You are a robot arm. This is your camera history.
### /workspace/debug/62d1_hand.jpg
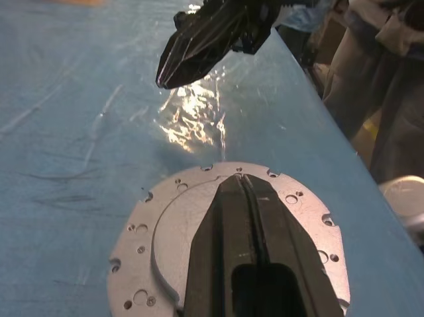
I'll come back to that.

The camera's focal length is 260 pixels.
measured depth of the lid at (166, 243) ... 10.5 cm
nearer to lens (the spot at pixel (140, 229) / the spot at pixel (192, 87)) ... the spot at pixel (140, 229)
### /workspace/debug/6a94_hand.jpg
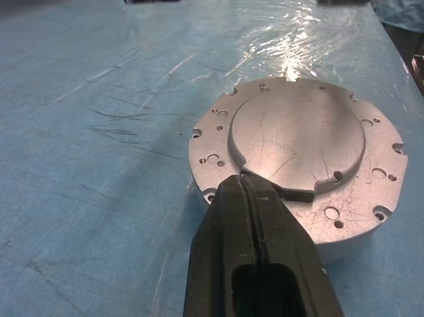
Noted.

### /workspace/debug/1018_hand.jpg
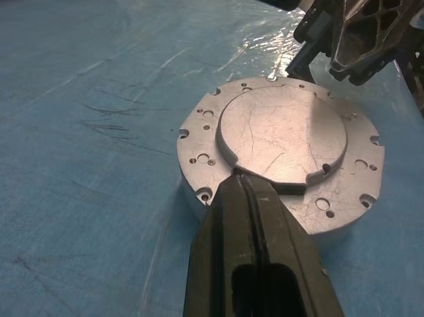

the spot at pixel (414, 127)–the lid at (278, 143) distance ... 16.4 cm
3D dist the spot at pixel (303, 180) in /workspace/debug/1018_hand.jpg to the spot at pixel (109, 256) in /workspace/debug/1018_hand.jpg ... 9.3 cm
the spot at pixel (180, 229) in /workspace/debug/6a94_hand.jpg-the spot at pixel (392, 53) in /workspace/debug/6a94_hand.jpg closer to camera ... the spot at pixel (180, 229) in /workspace/debug/6a94_hand.jpg
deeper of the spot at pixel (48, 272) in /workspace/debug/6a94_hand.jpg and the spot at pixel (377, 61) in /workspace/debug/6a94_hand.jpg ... the spot at pixel (377, 61) in /workspace/debug/6a94_hand.jpg
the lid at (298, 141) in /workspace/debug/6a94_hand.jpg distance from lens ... 11.7 cm
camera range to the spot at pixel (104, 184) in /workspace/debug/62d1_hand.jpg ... 17.9 cm
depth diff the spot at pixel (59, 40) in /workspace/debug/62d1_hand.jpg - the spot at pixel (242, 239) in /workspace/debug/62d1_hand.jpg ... 28.8 cm
